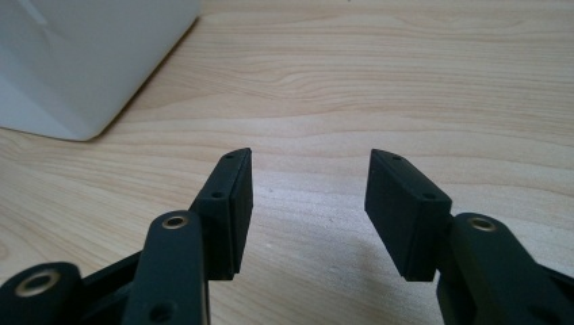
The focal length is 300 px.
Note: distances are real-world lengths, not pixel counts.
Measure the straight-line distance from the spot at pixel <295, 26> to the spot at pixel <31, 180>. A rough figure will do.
207 mm.
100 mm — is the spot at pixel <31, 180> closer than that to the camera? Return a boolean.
False
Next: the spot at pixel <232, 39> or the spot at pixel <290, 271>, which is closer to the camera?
The spot at pixel <290, 271>.
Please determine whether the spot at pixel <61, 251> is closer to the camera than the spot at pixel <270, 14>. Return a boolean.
True
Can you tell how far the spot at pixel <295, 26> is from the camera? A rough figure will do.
227 mm.
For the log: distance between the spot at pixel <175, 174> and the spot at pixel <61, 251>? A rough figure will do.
67 mm.
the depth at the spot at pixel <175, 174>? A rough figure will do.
165 mm.
